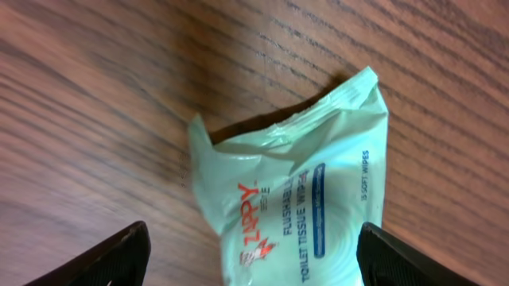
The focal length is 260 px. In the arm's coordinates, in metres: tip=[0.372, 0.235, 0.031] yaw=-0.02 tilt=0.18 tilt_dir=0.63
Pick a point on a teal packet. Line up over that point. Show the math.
Teal packet: pixel (289, 179)
Spot straight below the gripper: (243, 199)
Offset right in the image ≈ 0.020 m
Offset up in the image ≈ 0.009 m
Image right, in the arm's axes = (cos(yaw), sin(yaw)) = (cos(-0.02), sin(-0.02)) = (1.000, -0.020)
Image up, in the arm's axes = (-sin(yaw), cos(yaw)) = (0.020, 1.000)
Move = offset right × image right + offset up × image up = 0.020 × (1.000, -0.020) + 0.009 × (0.020, 1.000) = (0.020, 0.009) m
Goal = tip + move = (0.372, 0.235) + (0.020, 0.009) = (0.392, 0.244) m
Distance to move = √(0.020² + 0.009²) = 0.022 m
Lined up before moving (within 0.02 m)? 0.022 ≥ 0.02, so no
